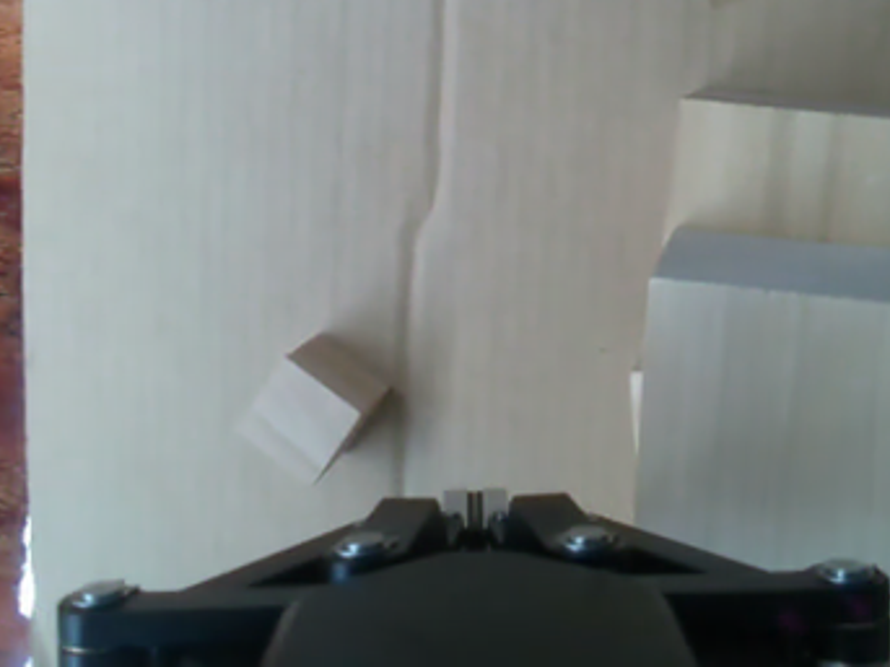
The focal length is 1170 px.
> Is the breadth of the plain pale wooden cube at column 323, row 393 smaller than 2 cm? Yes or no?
no
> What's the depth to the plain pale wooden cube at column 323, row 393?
roughly 36.0 cm
